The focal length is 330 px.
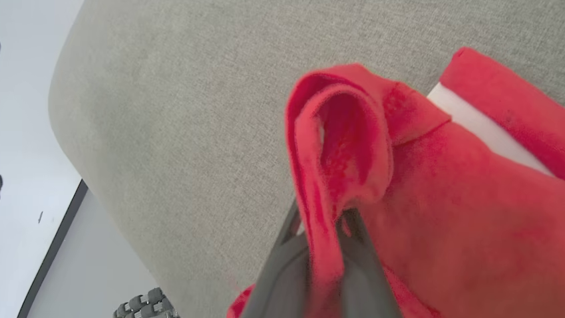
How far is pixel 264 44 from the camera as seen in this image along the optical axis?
0.233 m

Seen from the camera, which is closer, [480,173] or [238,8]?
[480,173]

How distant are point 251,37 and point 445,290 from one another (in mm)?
202

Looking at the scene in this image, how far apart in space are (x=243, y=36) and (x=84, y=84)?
23.8 centimetres

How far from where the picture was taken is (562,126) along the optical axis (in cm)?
12.3

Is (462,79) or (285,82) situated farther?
(285,82)

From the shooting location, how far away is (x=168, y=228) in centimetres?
26.8

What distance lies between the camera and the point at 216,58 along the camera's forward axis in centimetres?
25.9

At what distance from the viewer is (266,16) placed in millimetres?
237

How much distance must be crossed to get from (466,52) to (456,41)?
0.045 ft

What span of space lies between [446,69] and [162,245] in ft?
0.783

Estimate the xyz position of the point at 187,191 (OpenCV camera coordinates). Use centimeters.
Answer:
(-7.0, 2.4, 25.8)

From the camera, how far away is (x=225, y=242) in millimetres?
230

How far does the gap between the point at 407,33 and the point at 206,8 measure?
181 mm

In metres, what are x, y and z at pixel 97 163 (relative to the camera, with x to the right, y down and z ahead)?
(-0.183, 0.004, 0.350)

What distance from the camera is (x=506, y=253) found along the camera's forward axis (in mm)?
122

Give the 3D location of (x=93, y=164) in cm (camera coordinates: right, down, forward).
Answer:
(-19.0, 0.5, 35.4)

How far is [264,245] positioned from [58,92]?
374 millimetres

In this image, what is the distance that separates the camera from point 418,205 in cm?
14.1

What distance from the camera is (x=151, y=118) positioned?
0.297 metres
